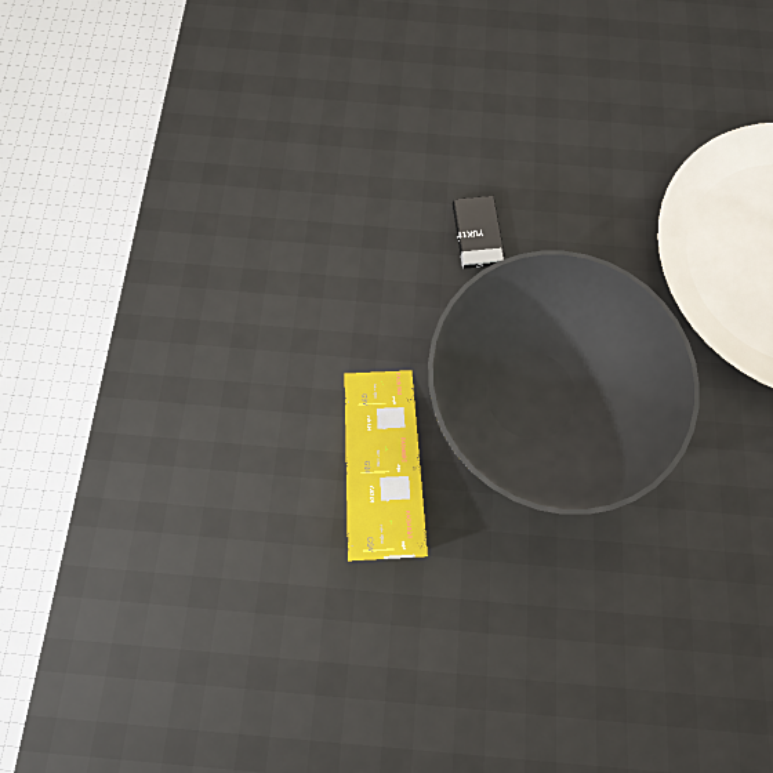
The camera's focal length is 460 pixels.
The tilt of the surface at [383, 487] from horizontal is 12°.
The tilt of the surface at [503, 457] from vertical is 49°.
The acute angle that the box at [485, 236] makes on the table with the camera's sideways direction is 84°.
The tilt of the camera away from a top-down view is 12°.
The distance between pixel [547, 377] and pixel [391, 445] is 12.9 cm.
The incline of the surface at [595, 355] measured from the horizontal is 40°.
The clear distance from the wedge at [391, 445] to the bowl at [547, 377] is 2.7 cm.
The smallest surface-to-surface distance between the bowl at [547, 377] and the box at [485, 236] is 4.3 cm.
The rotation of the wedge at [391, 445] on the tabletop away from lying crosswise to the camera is 87°.
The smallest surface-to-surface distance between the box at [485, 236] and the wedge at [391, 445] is 9.4 cm.
